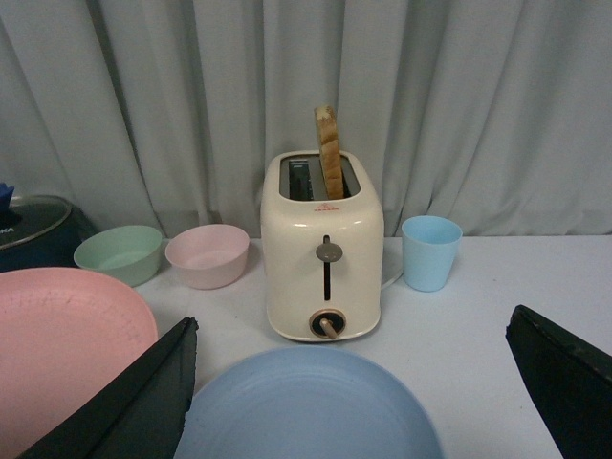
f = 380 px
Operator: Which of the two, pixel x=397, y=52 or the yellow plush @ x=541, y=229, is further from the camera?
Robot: I can't tell, because I don't see any yellow plush.
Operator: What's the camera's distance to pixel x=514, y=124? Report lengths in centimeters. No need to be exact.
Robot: approximately 51cm
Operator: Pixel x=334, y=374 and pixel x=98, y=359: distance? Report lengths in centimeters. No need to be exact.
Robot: approximately 24cm
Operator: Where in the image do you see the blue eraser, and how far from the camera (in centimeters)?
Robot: There isn't a blue eraser in this view.
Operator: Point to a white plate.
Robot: I can't spot any white plate.
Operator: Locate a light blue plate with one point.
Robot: x=306, y=402
